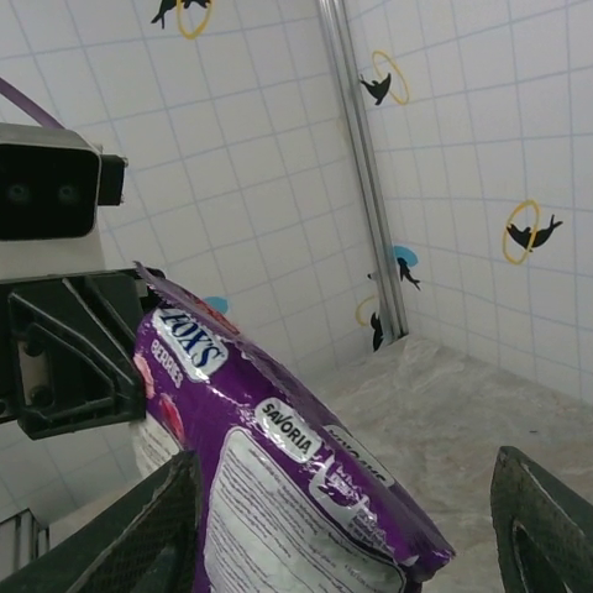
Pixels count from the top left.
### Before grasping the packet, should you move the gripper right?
no

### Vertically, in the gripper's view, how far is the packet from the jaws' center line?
down by 2cm

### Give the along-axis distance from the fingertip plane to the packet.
1cm

